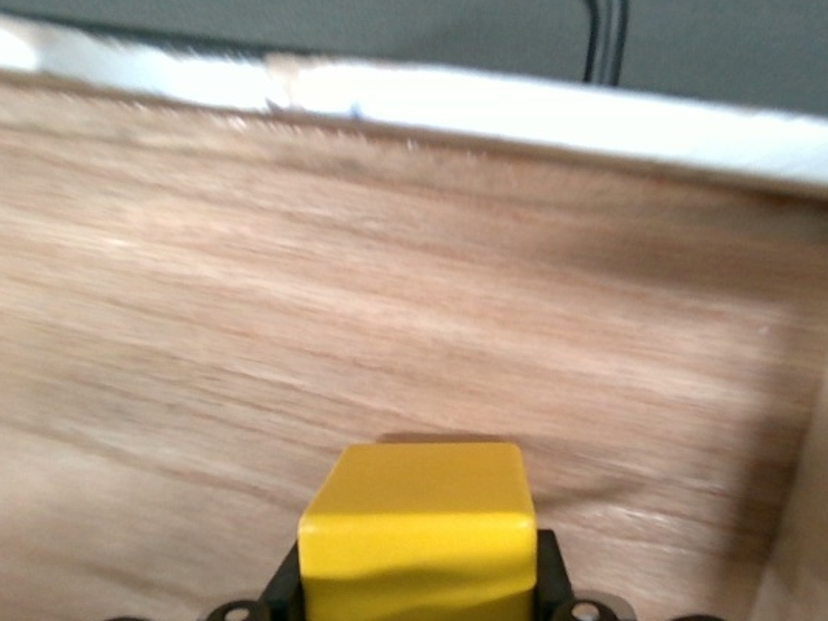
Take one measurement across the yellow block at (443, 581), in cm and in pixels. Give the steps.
Real span ≈ 4.8 cm
Edge pixels: (302, 581), (534, 581)
Apparent span = 534 - 302 = 232 px
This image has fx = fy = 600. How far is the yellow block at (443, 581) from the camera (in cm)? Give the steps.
Depth = focal length * real span / apparent span = 600 * 4.8 / 232 = 12.4 cm
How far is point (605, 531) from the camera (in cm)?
18.1
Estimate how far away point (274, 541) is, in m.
0.195
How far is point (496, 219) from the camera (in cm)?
15.9
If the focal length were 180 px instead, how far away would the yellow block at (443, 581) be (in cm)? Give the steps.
Depth = focal length * real span / apparent span = 180 * 4.8 / 232 = 3.7 cm
